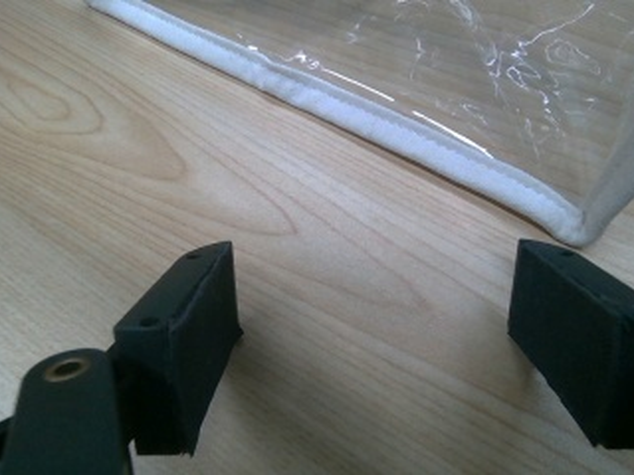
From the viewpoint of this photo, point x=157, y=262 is 11.7 cm away.
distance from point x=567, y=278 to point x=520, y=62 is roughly 11.3 cm
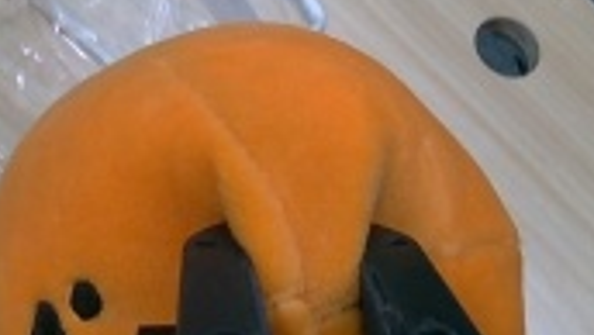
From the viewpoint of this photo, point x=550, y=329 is 48.5 cm away.
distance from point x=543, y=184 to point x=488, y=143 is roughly 4.6 cm
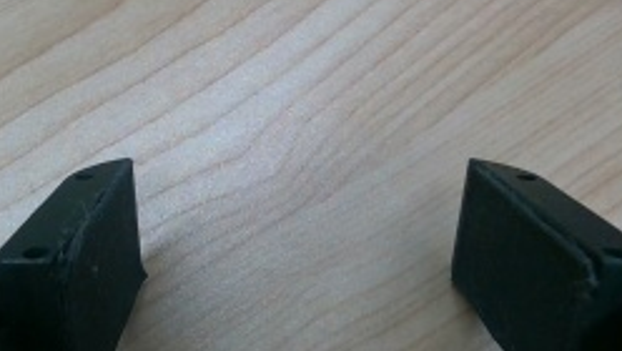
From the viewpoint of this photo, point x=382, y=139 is 12.1 cm away.
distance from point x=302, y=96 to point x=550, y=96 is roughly 5.7 cm
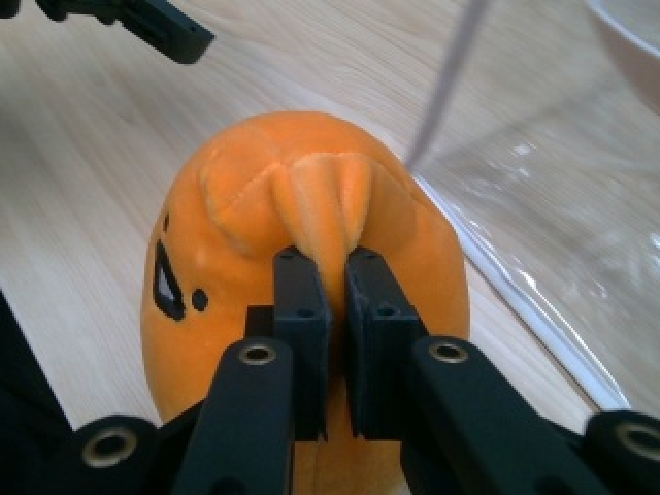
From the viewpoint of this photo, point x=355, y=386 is 8.2 cm away.
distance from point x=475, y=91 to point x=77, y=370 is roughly 32.3 cm
